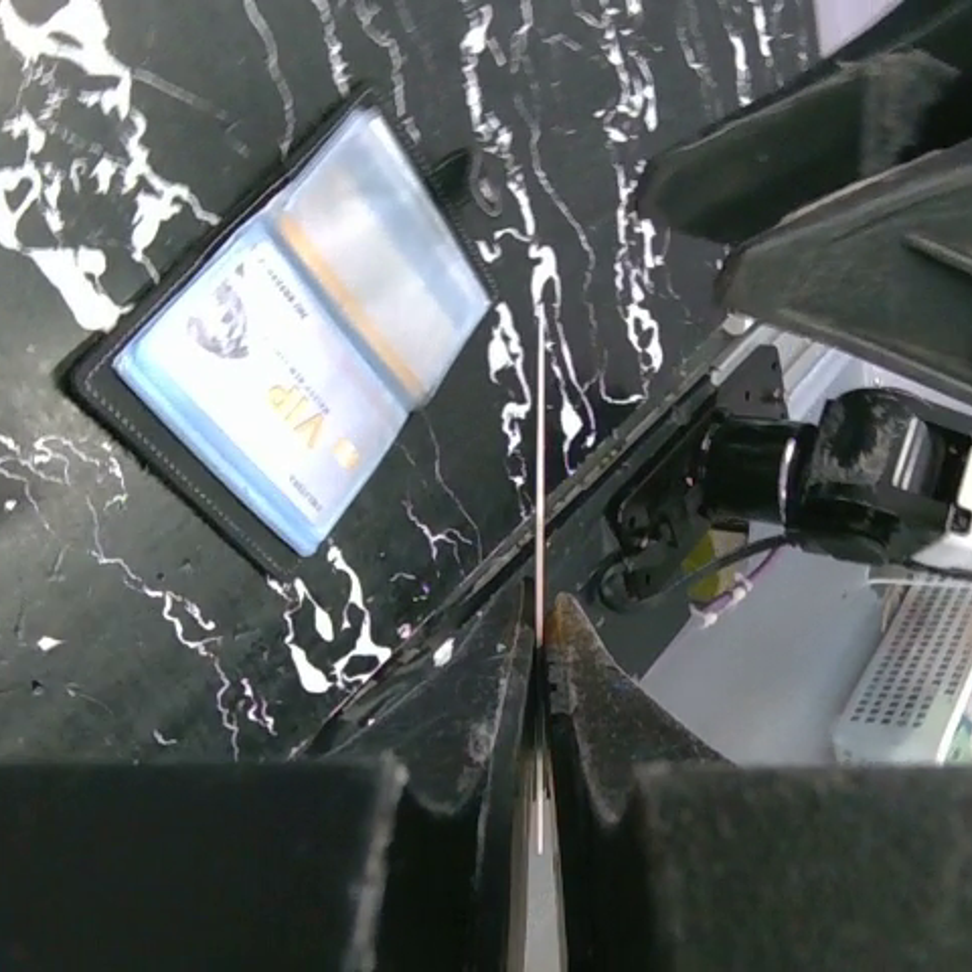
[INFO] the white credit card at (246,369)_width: 3.6 inches.
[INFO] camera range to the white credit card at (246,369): 11.2 inches.
